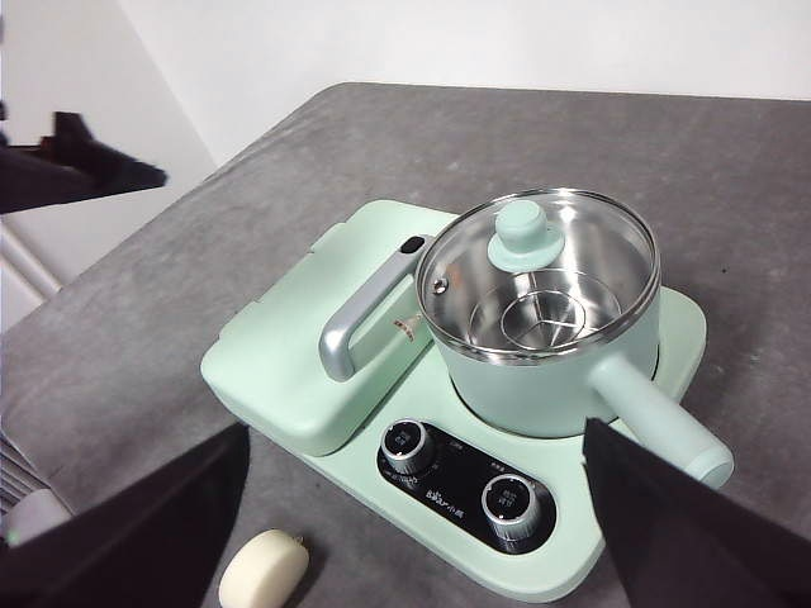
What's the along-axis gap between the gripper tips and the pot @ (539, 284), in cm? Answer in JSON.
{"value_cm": 27.9}
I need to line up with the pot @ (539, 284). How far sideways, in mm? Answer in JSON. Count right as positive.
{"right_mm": 88}
